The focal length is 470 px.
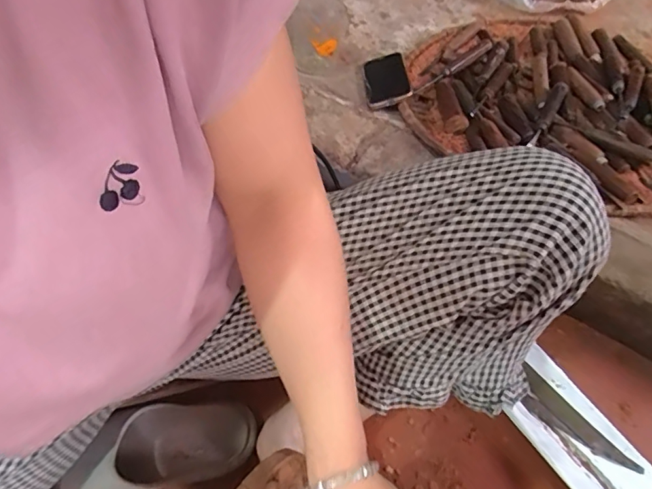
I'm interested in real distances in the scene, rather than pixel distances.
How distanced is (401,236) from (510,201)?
3.29 inches

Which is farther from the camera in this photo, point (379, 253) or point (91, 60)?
point (379, 253)

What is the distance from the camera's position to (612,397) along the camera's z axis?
602 mm

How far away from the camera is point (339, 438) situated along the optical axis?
0.310 meters

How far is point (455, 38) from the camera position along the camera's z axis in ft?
2.901

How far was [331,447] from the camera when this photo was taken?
1.011 feet

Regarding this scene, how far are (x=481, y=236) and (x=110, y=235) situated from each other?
0.246 m

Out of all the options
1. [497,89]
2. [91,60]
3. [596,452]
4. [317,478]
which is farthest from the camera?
[497,89]

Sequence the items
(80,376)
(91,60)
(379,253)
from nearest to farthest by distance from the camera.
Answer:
1. (91,60)
2. (80,376)
3. (379,253)

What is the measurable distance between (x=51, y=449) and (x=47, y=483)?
54 millimetres

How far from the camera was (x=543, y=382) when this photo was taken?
60.4 cm

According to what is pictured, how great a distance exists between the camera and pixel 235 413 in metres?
0.571

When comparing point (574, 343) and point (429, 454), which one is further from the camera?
point (574, 343)

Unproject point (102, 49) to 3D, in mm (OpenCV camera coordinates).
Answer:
(-78, -69, 168)

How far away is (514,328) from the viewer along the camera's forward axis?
36.5 cm

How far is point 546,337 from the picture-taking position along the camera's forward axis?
64.5 centimetres

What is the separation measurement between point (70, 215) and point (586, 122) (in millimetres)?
780

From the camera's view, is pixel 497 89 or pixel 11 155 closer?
pixel 11 155

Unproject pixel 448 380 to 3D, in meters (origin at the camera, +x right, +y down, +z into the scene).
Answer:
(0.108, 0.121, 0.416)

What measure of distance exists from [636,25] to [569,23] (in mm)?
179

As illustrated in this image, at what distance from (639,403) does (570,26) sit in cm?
69.2

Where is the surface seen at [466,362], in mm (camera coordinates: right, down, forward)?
(118, 99, 393)

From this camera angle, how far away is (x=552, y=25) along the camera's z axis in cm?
91.6
